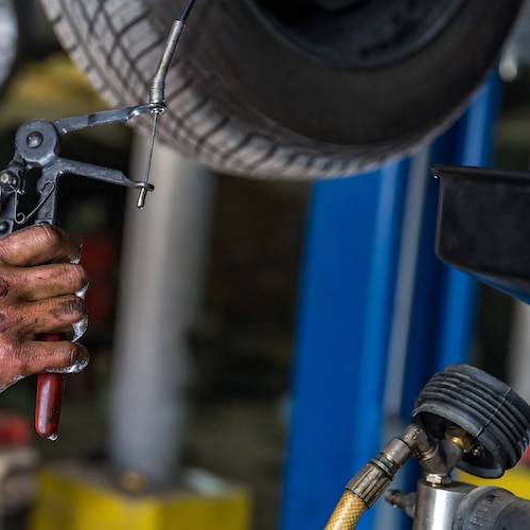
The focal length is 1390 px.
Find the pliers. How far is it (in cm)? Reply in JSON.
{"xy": [45, 211], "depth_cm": 79.4}
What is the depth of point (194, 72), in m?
0.92
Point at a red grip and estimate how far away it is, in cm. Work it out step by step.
Location: (49, 399)
Edge pixels: (48, 438), (52, 333)
Apparent size = √((52 − 48)² + (438 − 333)²) = 105 px
Physical size ≈ 6.0 cm
Depth = focal length × physical size ÷ apparent size = 1390 × 6.0 ÷ 105 = 79.4 cm
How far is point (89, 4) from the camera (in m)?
0.92
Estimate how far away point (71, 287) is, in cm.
78.2
